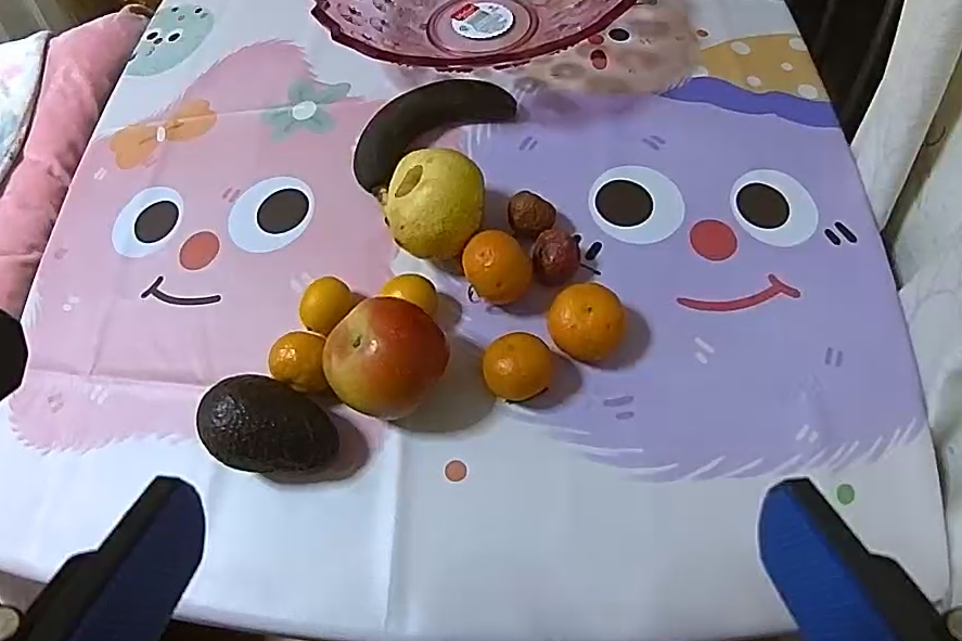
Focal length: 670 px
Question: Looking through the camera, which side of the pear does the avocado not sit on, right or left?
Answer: right

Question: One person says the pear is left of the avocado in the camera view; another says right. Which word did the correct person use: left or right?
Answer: right

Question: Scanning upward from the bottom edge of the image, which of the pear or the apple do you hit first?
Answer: the apple

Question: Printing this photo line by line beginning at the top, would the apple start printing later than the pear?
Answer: yes

